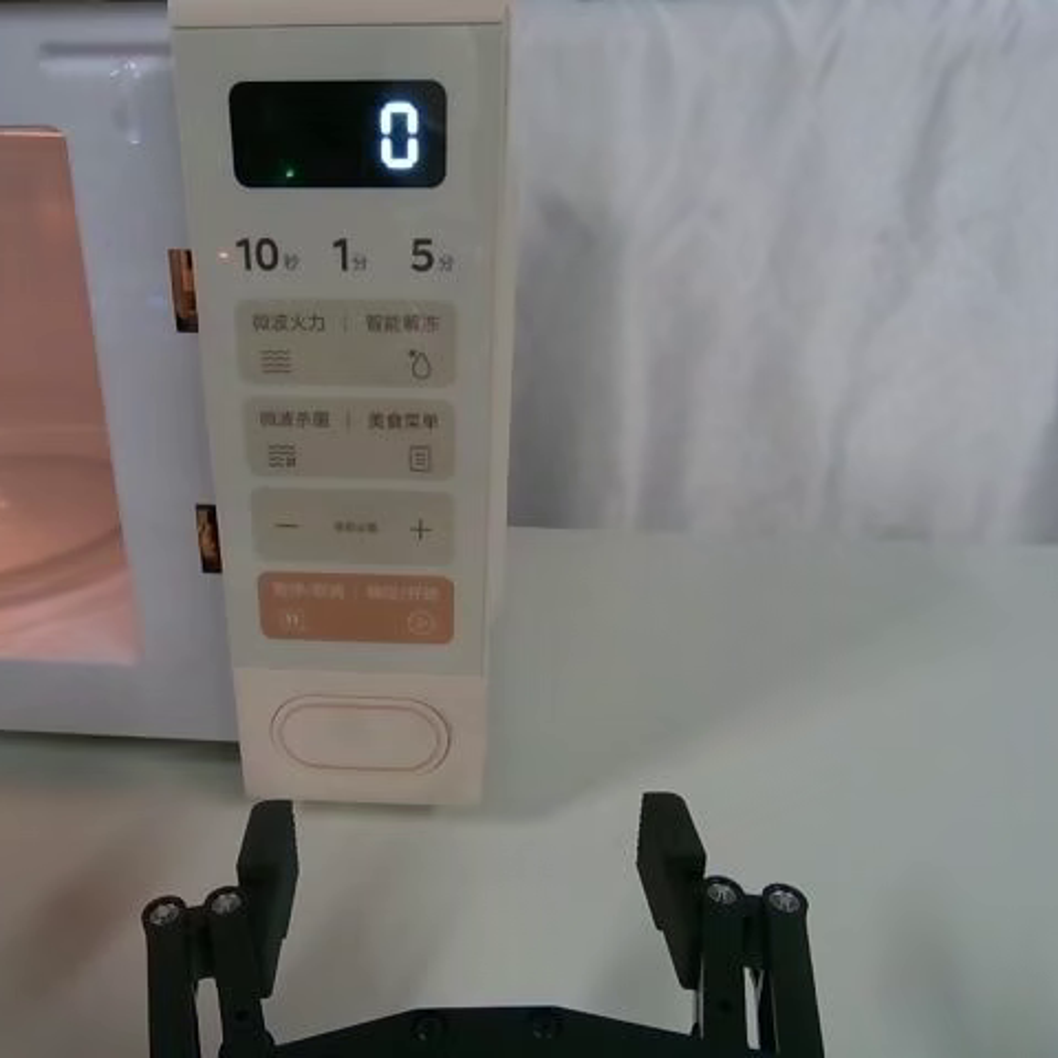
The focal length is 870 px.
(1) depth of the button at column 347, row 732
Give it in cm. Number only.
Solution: 27.9
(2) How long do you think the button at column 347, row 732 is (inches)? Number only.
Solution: 2.2
